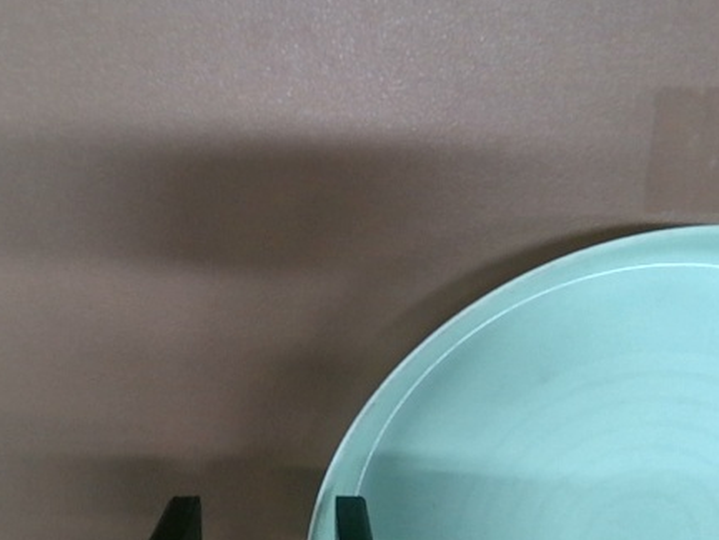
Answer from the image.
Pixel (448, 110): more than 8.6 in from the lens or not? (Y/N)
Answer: N
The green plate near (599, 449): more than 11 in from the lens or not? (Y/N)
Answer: N
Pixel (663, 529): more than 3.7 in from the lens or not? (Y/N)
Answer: Y
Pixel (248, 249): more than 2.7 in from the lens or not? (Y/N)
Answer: Y
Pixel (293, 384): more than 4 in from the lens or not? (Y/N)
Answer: Y
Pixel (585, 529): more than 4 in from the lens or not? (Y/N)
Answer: Y
